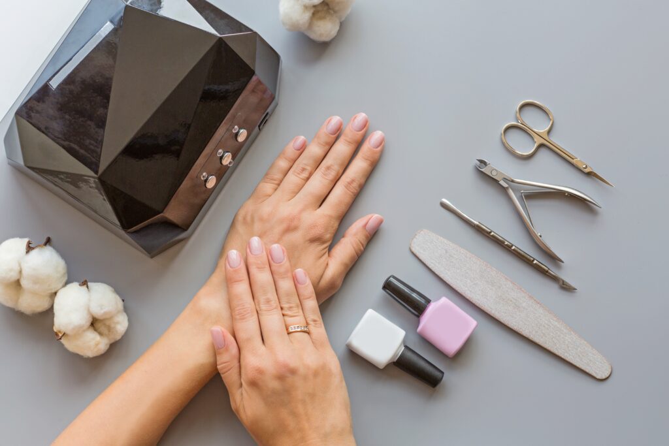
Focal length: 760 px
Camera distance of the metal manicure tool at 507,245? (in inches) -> In this image, the depth of the metal manicure tool at 507,245 is roughly 22.2 in.
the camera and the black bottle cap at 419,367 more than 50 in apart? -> No.
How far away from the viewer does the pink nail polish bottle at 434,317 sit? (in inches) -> The pink nail polish bottle at 434,317 has a depth from the camera of 21.7 in.
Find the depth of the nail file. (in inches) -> The nail file sits 22.2 in from the camera.
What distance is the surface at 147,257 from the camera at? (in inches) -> From the viewpoint of this photo, the surface at 147,257 is 22.5 in away.
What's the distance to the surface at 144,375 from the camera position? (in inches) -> Measured from the camera, the surface at 144,375 is 21.1 in away.
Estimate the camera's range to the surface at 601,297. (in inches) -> The z-distance from the camera to the surface at 601,297 is 22.4 in.
